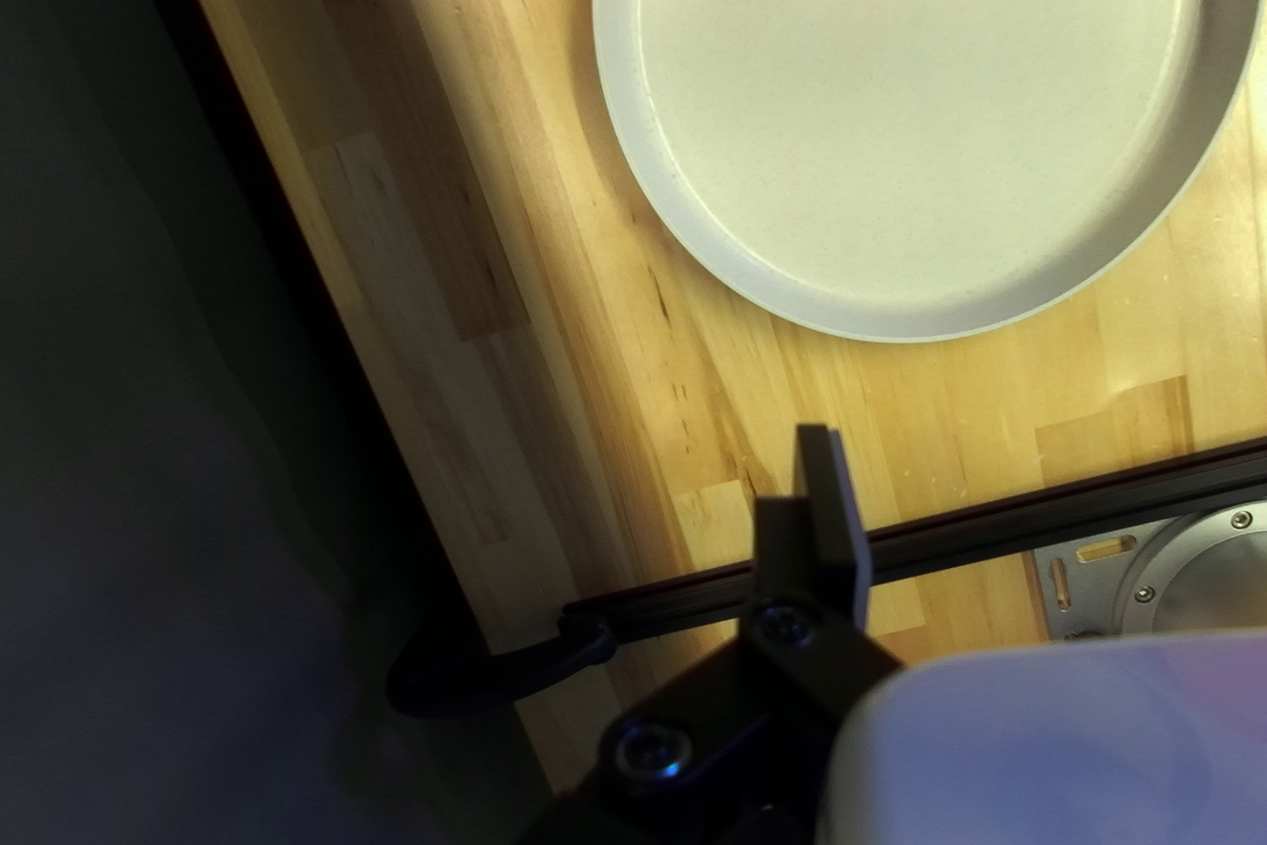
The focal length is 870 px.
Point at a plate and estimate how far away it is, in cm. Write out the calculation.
Position in the image: (910, 158)
Edges: (633, 170), (1194, 170)
Size in the image = 1194 - 633 = 561 px
True size: about 22.4 cm
Depth = focal length * true size / size in the image = 870 * 22.4 / 561 = 34.7 cm
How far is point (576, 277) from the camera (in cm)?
38.7
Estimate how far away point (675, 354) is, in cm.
39.9
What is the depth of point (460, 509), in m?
0.430
